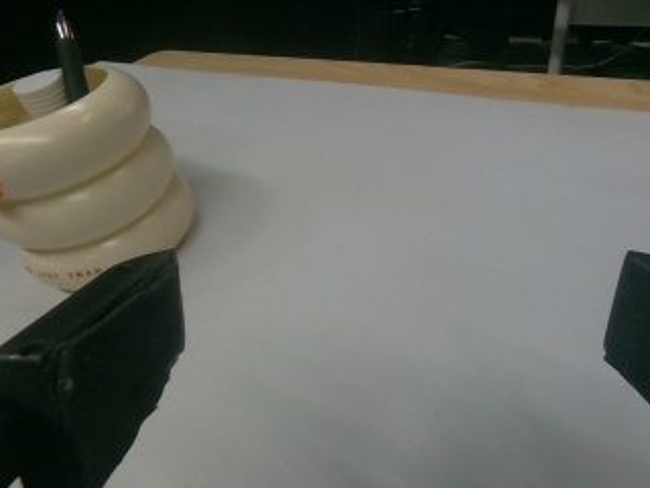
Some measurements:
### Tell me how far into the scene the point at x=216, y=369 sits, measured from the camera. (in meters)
Close to 0.206 meters.

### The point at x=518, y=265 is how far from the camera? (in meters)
Around 0.215 meters.

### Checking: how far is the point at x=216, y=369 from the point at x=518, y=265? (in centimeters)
I'd say 15.4 centimeters.

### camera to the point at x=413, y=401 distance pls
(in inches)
6.9 inches from the camera.

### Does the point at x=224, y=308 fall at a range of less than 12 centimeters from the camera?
no

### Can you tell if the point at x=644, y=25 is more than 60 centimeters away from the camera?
yes

